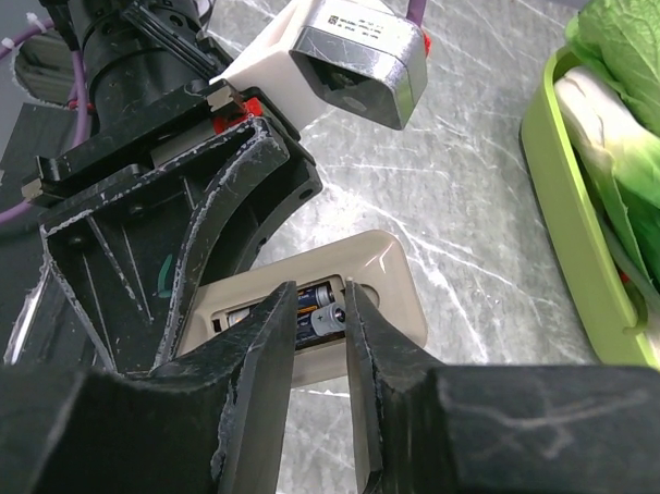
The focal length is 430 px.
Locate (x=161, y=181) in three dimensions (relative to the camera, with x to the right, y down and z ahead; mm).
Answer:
(-61, -24, 156)

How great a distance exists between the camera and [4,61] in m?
0.379

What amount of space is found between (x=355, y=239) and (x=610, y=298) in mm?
291

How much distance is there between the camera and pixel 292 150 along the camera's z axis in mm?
179

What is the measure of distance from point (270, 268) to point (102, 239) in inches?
2.56

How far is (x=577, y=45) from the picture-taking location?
0.367 meters

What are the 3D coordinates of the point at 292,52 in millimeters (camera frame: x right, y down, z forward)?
(-13, -67, 147)

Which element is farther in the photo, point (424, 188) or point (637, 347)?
point (424, 188)

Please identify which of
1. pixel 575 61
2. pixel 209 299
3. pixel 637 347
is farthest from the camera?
pixel 575 61

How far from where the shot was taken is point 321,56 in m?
0.139

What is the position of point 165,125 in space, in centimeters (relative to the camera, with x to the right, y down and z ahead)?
(-5.9, -4.4, 15.3)

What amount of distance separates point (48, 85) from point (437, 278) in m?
0.393

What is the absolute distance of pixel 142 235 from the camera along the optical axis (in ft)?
0.562

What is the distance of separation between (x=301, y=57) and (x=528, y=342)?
35.6cm

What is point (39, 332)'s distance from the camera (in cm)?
32.3

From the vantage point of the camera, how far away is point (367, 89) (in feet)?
0.472

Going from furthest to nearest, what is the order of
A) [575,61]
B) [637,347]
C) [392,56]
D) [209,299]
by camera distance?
1. [575,61]
2. [637,347]
3. [209,299]
4. [392,56]

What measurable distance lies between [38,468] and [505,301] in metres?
0.421

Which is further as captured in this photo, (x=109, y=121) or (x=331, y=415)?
(x=331, y=415)

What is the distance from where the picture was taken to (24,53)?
15.12 inches

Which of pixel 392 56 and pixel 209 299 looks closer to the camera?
pixel 392 56

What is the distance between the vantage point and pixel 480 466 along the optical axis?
0.096 ft
